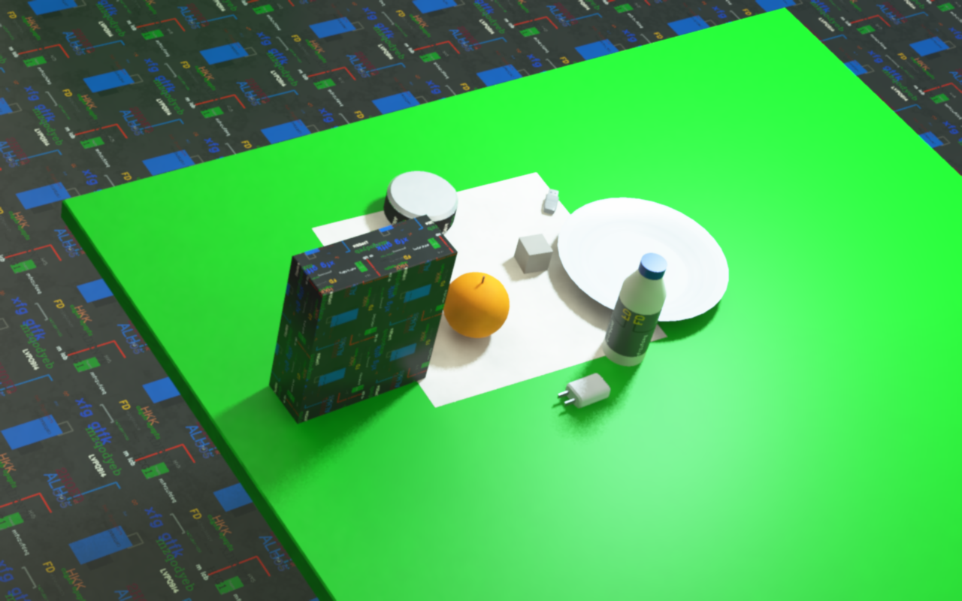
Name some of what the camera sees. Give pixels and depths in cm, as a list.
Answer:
- block [533,253]: 238.0 cm
- box [361,317]: 209.8 cm

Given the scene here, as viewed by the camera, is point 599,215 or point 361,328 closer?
point 361,328

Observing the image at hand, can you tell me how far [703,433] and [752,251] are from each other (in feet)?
1.058

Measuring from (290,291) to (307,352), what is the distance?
65mm

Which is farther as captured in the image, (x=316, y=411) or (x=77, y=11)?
(x=77, y=11)

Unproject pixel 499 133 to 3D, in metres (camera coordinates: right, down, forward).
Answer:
(0.023, -0.208, 2.571)

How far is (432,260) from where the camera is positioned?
2100 millimetres

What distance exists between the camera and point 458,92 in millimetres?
3987

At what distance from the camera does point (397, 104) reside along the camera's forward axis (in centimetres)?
392.5

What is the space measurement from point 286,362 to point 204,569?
100.6 centimetres

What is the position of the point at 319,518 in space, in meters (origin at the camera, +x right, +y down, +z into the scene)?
(-0.164, 0.221, 2.084)

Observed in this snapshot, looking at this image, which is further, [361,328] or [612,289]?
[612,289]

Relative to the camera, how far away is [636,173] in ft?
8.426

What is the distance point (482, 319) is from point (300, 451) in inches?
10.37

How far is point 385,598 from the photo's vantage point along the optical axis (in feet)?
6.659

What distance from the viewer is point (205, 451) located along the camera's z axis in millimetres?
3229

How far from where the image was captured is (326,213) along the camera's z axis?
2.406 meters

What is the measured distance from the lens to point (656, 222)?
248.8cm
